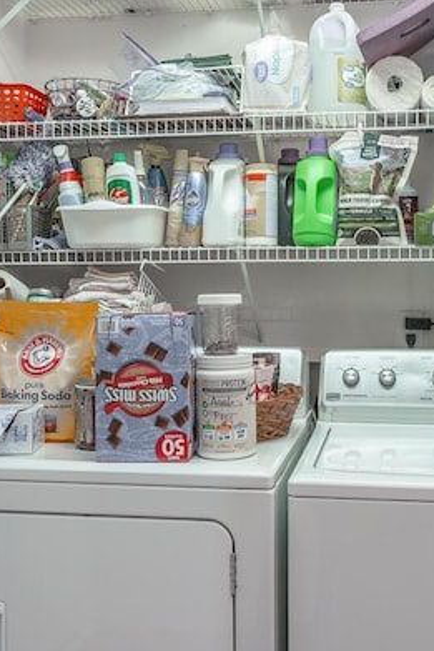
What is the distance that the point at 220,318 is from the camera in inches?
77.0

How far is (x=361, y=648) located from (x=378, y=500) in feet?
0.92

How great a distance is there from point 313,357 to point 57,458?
0.94 meters

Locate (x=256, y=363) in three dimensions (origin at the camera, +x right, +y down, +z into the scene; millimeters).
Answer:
(106, 97, 2176)

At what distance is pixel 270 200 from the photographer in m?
2.31

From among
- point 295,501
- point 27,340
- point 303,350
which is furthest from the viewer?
point 303,350

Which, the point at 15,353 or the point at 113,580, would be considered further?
the point at 15,353

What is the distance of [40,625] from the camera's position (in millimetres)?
1778

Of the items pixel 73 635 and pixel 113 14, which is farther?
pixel 113 14

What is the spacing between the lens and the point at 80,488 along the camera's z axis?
1752mm

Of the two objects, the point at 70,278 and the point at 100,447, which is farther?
the point at 70,278

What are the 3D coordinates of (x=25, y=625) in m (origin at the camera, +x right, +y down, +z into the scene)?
(-0.38, 0.61, 1.79)

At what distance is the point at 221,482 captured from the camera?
167cm

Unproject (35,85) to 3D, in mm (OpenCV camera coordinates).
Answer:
(-568, -760, 2707)

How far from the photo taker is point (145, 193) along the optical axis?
7.91 feet

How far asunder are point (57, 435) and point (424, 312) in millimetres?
1099

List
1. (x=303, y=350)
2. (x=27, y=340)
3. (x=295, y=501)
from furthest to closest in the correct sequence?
(x=303, y=350) → (x=27, y=340) → (x=295, y=501)

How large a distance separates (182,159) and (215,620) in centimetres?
130

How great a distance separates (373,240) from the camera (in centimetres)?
221

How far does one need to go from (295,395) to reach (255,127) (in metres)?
0.73

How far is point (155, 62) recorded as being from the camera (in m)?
2.40

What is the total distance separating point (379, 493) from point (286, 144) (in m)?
1.27

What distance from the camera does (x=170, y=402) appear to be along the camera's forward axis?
177 centimetres
